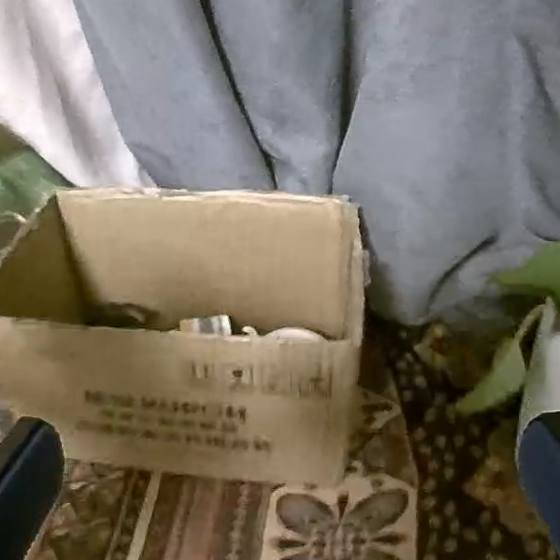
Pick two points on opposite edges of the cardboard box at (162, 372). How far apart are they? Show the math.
Real span ≈ 20.0 cm
Edges: (155, 470), (177, 193)
Span in the image = √((177 - 155)² + (470 - 193)²) = 278 px
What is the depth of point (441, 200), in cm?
37.2
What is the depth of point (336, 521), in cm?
35.8
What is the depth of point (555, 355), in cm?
29.5
